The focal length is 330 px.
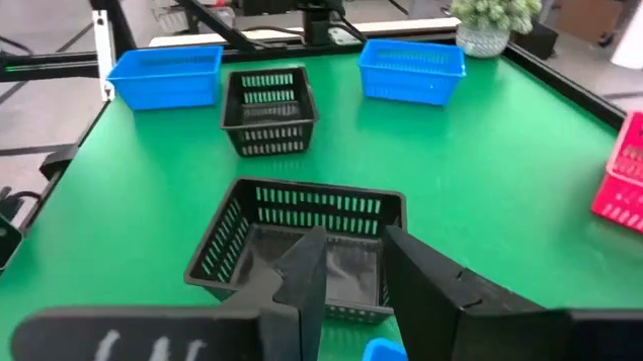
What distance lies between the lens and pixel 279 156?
15.84 inches

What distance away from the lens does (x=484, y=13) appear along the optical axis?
54.7 centimetres

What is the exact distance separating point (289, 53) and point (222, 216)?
45.1 centimetres

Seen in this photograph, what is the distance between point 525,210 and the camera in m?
0.330

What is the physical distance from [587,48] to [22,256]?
367.9 cm

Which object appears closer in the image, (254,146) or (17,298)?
(17,298)

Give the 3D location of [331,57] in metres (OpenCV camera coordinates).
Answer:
(0.019, -0.236, 0.632)

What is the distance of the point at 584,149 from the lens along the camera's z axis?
1.334 ft

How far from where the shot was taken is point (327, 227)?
1.003 feet

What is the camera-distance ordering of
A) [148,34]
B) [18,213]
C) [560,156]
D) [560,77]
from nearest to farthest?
[18,213] → [560,156] → [560,77] → [148,34]

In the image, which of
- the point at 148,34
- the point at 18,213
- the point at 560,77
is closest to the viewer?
the point at 18,213

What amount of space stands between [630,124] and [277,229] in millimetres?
402

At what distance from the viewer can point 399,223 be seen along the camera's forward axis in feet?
0.850

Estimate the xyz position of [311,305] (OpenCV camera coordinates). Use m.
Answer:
(-0.002, 0.026, 0.068)

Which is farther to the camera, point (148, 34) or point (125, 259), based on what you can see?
point (148, 34)

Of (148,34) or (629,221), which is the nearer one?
(629,221)

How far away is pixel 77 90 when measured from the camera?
2386 mm

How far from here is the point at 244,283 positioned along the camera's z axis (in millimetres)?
272

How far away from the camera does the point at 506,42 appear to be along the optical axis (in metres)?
0.600

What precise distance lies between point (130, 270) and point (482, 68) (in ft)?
2.010

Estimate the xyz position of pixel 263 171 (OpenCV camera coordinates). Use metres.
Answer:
(-0.067, -0.010, 0.381)

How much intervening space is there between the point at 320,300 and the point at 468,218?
28.2 centimetres

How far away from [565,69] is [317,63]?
264.9 cm
